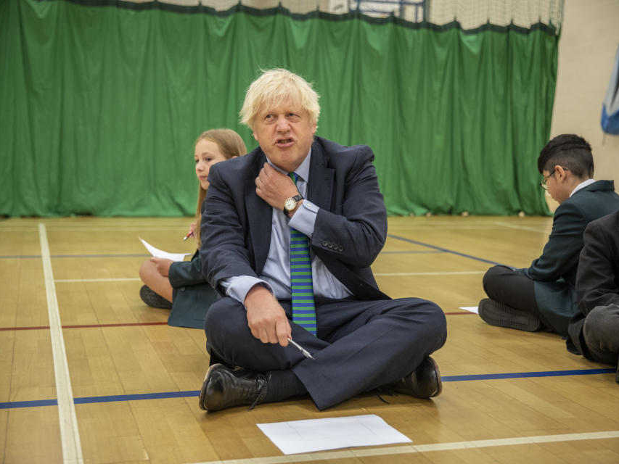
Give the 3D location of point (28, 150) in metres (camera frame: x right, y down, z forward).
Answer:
(-2.72, -0.79, 6.82)

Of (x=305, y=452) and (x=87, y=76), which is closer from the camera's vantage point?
(x=305, y=452)

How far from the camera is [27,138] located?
6.81 metres

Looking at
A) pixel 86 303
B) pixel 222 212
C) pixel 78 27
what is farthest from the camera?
pixel 78 27

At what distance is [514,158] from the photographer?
8.34m

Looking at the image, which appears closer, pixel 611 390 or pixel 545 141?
pixel 611 390

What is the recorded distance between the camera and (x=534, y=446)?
167 centimetres

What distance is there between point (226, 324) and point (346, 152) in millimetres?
630

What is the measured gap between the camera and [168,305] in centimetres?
320

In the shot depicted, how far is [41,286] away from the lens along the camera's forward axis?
3.62 metres

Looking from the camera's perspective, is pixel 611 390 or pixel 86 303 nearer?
pixel 611 390

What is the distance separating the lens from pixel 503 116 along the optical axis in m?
8.29

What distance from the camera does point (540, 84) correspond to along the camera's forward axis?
27.4 feet

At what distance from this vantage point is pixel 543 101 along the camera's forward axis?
8.41 meters

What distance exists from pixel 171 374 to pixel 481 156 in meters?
6.65

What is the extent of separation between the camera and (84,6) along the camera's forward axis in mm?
6866

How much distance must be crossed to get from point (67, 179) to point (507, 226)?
14.5 feet

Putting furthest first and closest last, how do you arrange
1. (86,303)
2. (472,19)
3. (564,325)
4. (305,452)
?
1. (472,19)
2. (86,303)
3. (564,325)
4. (305,452)

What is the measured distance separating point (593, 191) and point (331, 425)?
1588 mm

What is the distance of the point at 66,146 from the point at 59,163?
0.18 metres

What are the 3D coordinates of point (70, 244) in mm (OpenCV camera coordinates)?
(-1745, 93, 5137)

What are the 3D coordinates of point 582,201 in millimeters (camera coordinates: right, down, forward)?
(1047, -116, 2696)

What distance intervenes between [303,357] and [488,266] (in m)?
2.96
